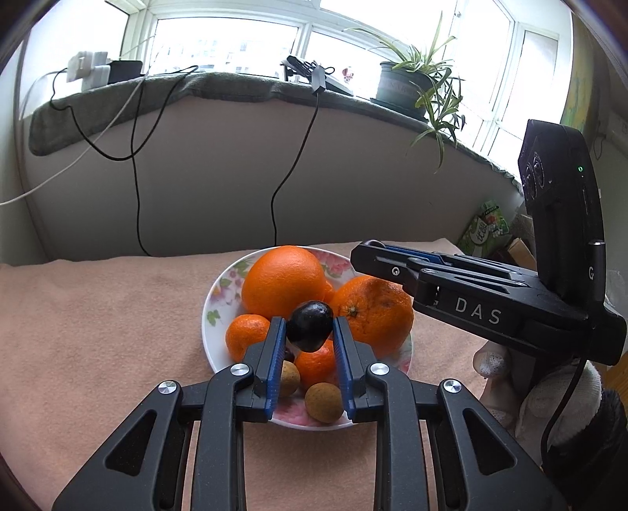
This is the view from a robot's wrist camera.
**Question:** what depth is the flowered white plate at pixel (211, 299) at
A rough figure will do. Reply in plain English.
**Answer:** Around 181 mm.

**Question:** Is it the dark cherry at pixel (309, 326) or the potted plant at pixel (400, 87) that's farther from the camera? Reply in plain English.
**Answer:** The potted plant sits farther back.

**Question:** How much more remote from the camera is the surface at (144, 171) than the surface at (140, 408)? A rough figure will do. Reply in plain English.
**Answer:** by 224 mm

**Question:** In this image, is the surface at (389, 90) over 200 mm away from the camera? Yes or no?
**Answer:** Yes.

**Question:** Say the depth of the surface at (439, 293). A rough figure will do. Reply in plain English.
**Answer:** Roughly 92 mm.

